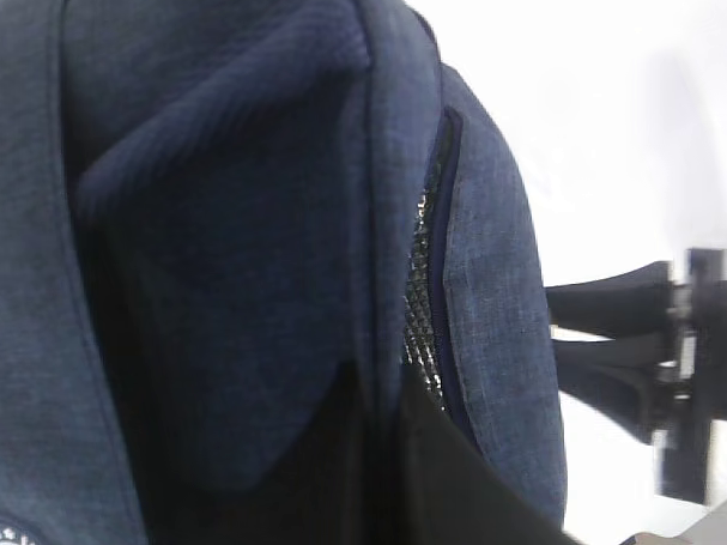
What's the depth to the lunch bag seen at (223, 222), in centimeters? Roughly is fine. approx. 11 centimeters
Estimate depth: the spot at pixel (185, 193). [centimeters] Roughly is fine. approx. 11 centimeters
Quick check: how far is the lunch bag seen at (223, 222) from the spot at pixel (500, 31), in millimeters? approx. 360 millimeters
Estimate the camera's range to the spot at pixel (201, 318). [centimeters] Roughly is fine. approx. 12 centimeters
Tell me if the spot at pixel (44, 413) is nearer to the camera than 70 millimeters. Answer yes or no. no
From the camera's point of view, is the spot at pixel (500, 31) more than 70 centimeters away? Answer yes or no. no
